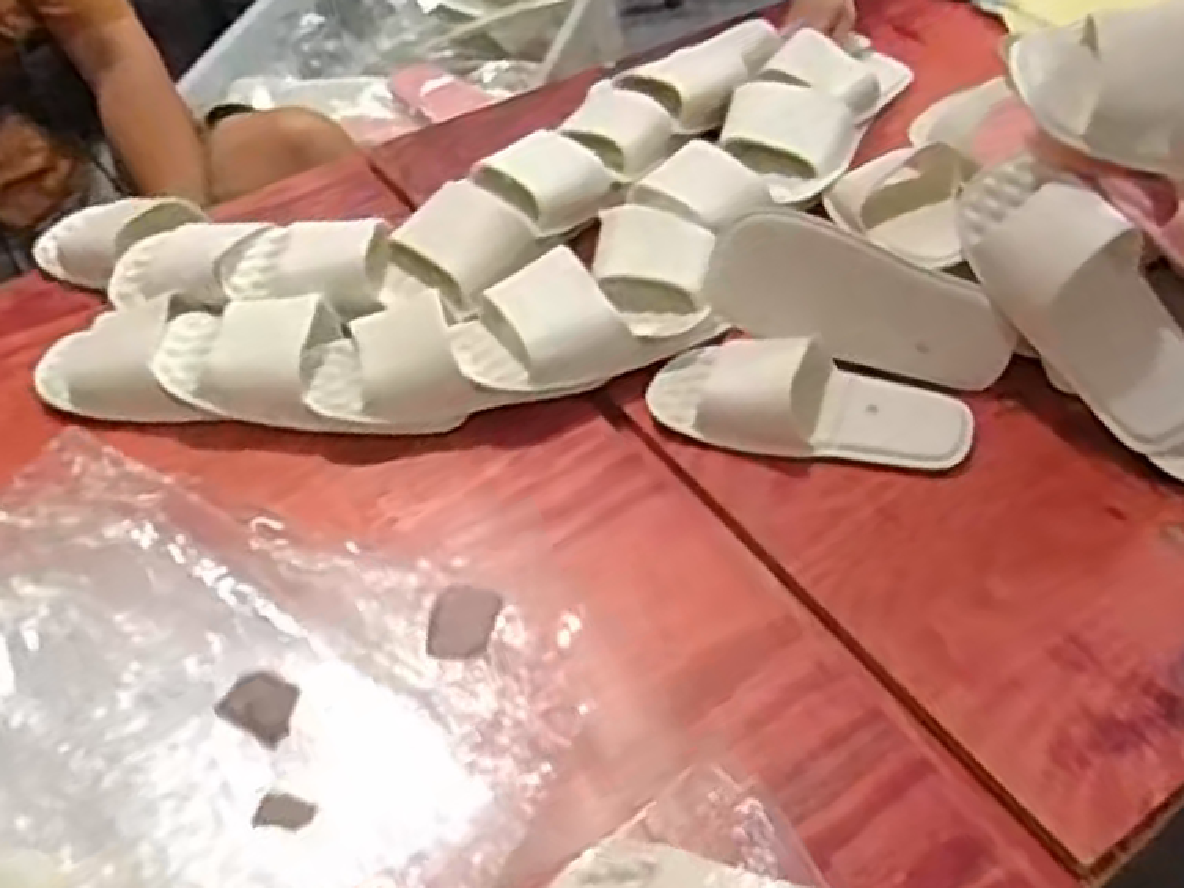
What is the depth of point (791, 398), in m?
0.812
